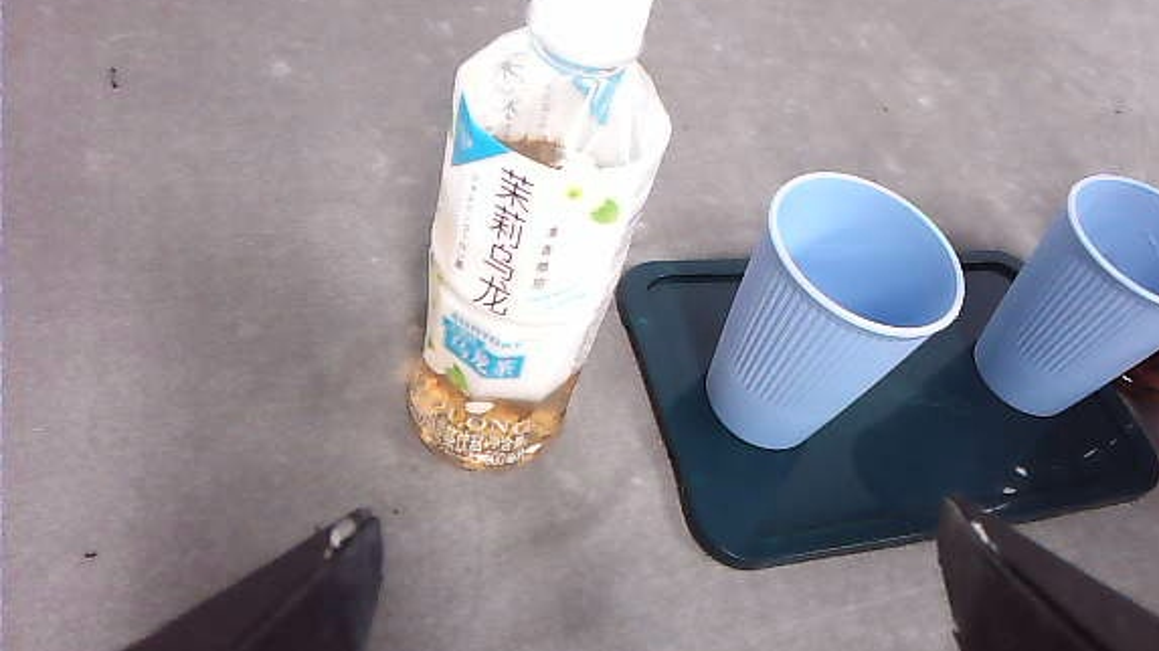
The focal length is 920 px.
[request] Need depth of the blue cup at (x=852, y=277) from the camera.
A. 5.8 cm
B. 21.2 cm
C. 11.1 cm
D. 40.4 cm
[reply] D
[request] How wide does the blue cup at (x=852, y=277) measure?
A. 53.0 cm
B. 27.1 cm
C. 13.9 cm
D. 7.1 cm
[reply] D
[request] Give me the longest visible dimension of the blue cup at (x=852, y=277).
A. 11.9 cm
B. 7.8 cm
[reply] A
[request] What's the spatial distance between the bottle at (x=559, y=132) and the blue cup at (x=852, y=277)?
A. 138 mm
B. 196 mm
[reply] B
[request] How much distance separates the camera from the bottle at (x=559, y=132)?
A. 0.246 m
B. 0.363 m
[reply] A
